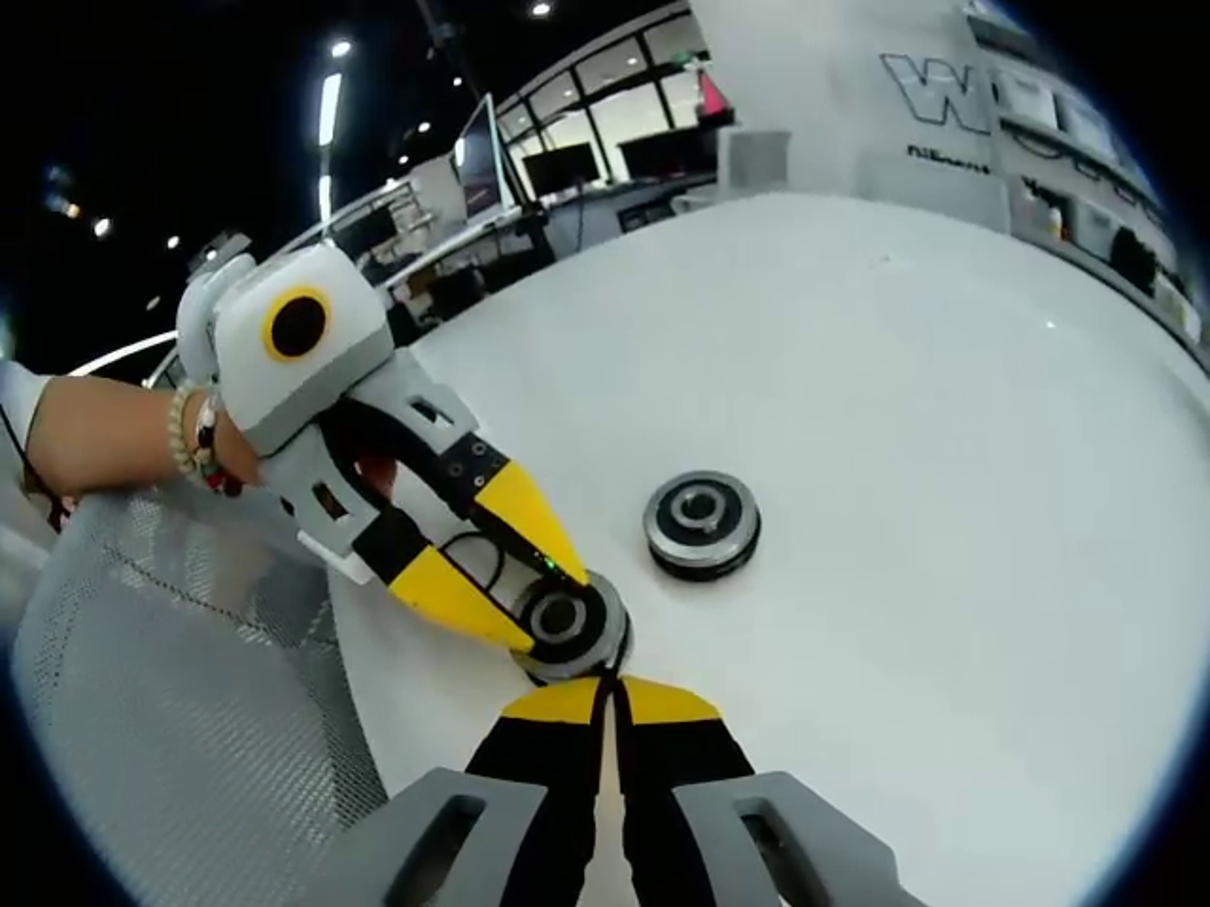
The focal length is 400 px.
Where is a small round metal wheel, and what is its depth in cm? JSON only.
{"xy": [704, 518], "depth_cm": 13.9}
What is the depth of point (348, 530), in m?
0.114
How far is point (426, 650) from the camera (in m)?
0.150
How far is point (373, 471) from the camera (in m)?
0.163
